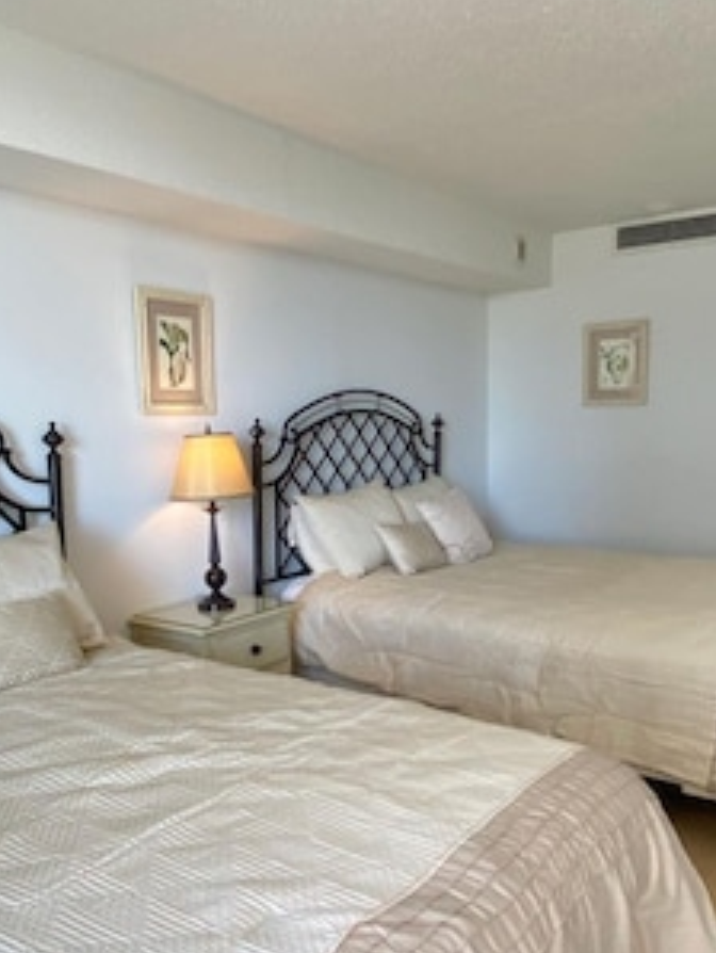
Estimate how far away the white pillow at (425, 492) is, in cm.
442.6
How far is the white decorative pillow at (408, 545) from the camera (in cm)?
403.9
